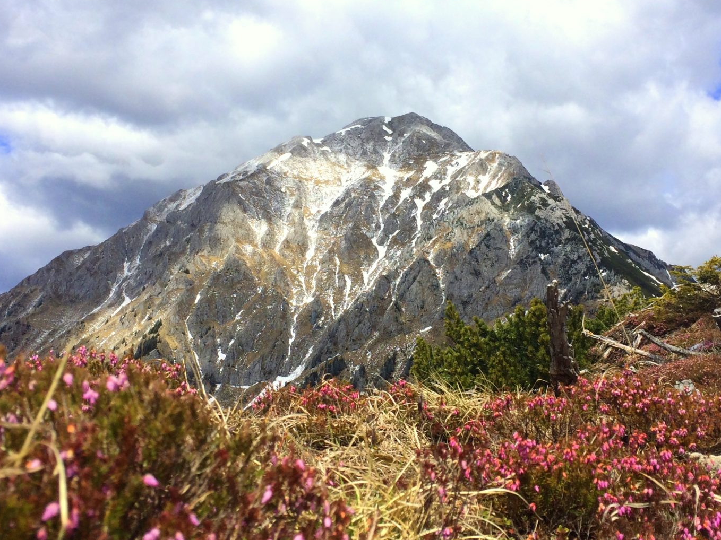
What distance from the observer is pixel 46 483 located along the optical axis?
201 centimetres

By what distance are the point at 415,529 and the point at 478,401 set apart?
3735 millimetres

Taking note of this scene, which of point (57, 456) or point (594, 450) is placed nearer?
point (57, 456)

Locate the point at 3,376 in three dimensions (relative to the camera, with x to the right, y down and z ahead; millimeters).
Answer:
(-1455, 430, 2528)

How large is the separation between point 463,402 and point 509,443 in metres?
1.73

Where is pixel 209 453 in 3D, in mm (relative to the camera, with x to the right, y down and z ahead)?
(-597, 729, 2461)

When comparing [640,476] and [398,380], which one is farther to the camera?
[398,380]

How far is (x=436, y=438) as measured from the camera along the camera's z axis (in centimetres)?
646

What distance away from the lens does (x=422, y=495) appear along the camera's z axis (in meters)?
4.15

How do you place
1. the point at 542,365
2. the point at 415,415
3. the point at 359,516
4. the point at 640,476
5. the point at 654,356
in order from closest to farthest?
the point at 359,516, the point at 640,476, the point at 415,415, the point at 542,365, the point at 654,356

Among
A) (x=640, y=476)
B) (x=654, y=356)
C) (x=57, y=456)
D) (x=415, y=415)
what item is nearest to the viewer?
(x=57, y=456)

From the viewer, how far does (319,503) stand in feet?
9.83

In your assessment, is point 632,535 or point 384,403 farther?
point 384,403

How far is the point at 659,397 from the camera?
6815 millimetres

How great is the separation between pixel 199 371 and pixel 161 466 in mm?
2931

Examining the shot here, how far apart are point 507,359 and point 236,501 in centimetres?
1018

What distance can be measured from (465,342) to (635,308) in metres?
11.5

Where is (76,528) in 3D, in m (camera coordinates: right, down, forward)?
(-0.86, 0.78, 1.91)

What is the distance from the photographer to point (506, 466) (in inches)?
196

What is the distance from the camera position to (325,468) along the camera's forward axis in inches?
181

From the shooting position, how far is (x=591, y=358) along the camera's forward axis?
1478 cm

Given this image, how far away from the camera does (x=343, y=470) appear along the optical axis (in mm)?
4689

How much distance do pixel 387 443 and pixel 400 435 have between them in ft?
1.23
